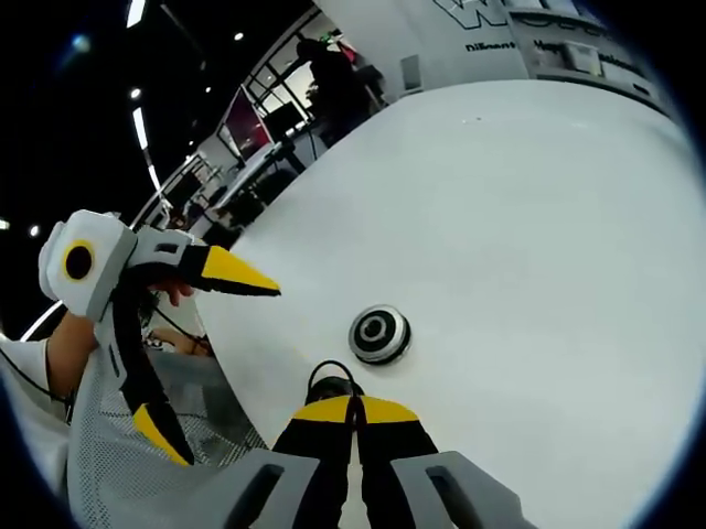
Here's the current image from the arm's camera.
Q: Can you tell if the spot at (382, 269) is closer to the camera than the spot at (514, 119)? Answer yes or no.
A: yes
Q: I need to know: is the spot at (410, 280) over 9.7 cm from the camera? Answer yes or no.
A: yes
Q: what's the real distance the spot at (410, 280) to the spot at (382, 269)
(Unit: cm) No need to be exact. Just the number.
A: 3
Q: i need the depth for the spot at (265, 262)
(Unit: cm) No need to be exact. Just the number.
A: 36
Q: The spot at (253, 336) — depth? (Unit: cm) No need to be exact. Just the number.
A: 26
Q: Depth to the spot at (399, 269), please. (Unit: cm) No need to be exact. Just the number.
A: 21
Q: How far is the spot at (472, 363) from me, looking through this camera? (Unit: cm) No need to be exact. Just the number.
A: 13
